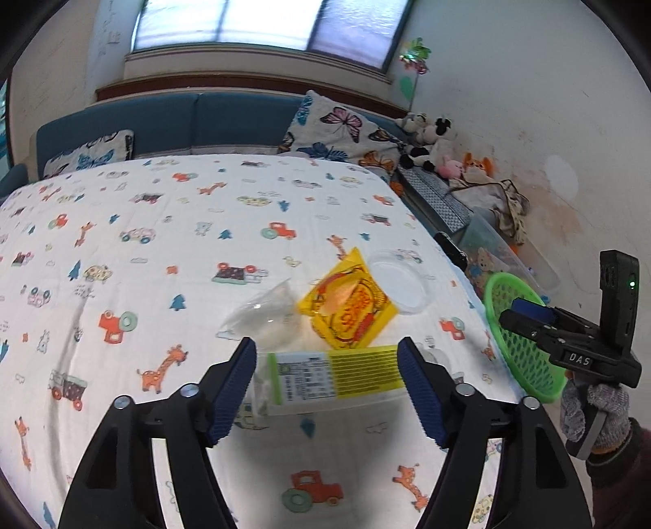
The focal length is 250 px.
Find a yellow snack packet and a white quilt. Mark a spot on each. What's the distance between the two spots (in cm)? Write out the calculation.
Yellow snack packet: pixel (349, 309), depth ≈ 21.3 cm
White quilt: pixel (112, 259), depth ≈ 21.1 cm
Gap across the image ≈ 27.0 cm
Depth gap = 21.3 - 21.1 = 0.2 cm
Distance = √(gap across the image² + depth gap²) = √(27.0² + 0.2²) = 27.0 cm
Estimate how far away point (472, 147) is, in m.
1.022
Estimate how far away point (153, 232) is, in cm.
25.5
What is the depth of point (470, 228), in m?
0.836
